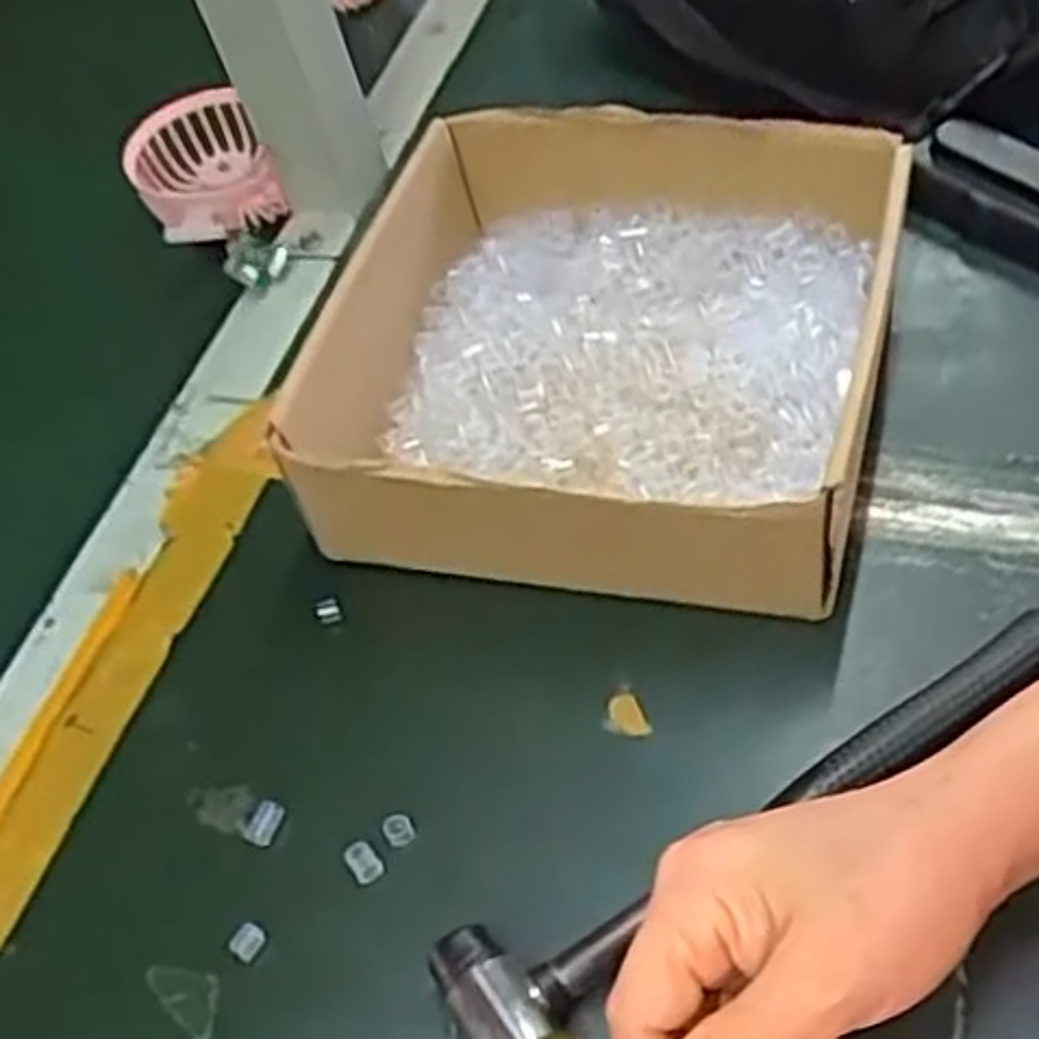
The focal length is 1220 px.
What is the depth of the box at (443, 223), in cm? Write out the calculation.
Endpoints: (292, 366), (883, 366)
Actual size ≈ 23.8 cm
Size in the image = 883 − 292 = 591 px
Distance = focal length × actual size ÷ size in the image = 1220 × 23.8 ÷ 591 = 49.1 cm
